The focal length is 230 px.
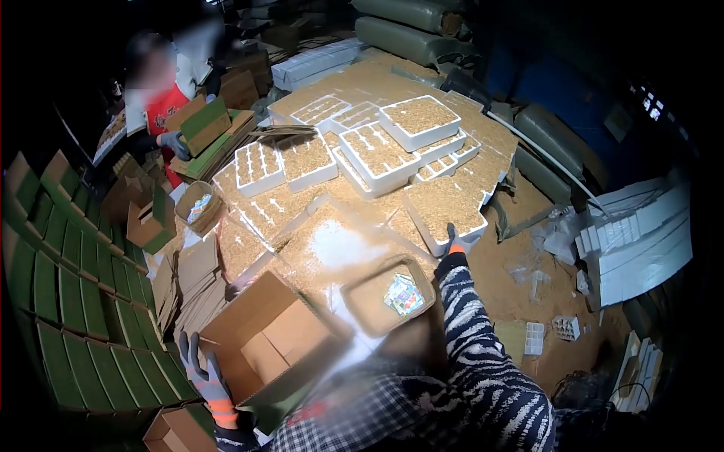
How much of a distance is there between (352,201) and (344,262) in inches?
8.15

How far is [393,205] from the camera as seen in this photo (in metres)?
0.785

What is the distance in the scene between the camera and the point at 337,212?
0.867 metres

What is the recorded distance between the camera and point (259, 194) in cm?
83.9

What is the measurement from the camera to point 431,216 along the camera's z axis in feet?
2.088

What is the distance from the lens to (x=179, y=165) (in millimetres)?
879

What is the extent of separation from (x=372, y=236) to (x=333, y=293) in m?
0.229

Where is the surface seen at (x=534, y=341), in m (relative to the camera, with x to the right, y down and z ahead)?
(1.268, 0.862, 1.092)

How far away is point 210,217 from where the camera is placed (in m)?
0.800

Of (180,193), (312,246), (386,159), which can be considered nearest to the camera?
(386,159)

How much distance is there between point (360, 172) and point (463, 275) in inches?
17.64

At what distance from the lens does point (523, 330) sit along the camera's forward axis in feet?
3.747

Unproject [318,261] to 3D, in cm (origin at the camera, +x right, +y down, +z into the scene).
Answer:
(-12.4, 14.4, 77.4)

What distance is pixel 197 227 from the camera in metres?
0.770

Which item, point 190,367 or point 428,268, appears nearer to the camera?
point 190,367

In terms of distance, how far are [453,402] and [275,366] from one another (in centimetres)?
44.1

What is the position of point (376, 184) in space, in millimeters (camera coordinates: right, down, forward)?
(65, -106, 702)

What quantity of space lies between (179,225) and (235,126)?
1.785 feet

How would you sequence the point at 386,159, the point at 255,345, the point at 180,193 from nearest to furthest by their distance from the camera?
the point at 255,345 < the point at 386,159 < the point at 180,193

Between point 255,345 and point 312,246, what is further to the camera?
point 312,246

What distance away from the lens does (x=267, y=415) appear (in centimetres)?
43.6

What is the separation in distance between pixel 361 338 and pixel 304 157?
2.104 feet
